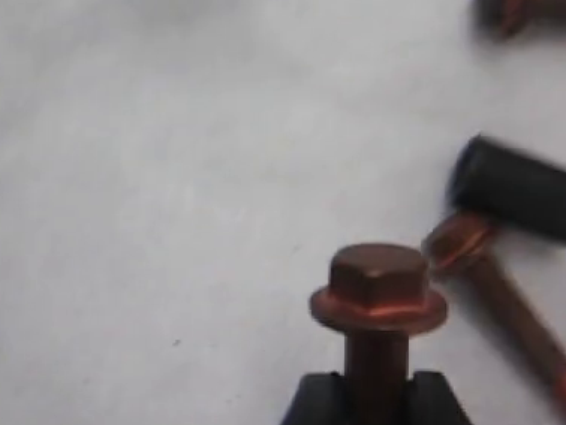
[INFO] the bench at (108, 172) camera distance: 19cm.
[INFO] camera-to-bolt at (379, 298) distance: 9cm.
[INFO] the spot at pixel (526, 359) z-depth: 19cm.
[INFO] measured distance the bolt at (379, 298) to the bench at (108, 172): 11cm.
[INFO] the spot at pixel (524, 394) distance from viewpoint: 19cm.
